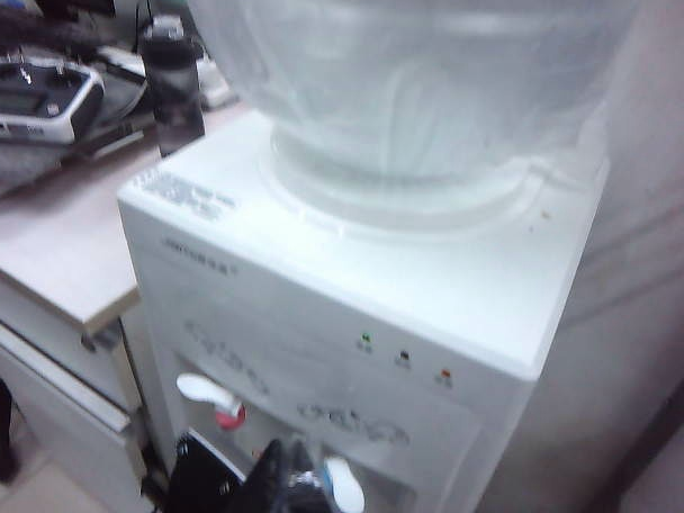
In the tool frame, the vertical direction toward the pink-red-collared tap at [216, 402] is down.
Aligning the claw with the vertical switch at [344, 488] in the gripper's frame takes 1.6 centimeters to the right and 25.6 centimeters down.
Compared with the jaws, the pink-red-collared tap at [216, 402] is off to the left.
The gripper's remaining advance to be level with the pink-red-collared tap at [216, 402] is 22.6 centimeters.
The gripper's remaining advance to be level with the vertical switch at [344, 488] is 15.6 centimeters.
